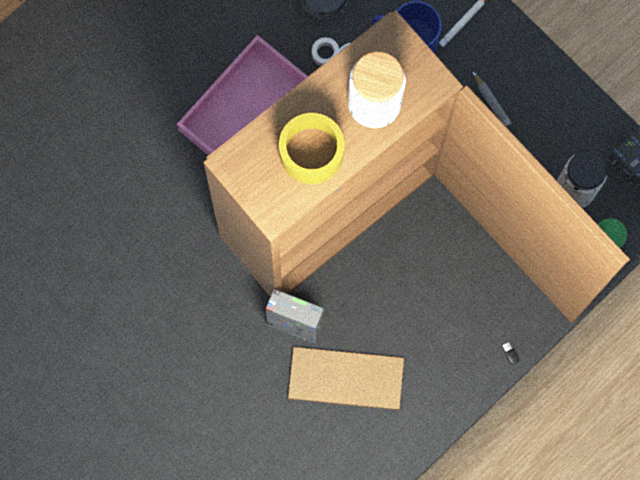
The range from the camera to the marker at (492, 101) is 10.6 feet.
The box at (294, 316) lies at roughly 9.8 feet from the camera.
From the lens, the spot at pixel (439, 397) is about 10.3 feet away.
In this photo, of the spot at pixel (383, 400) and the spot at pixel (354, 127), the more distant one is the spot at pixel (383, 400).
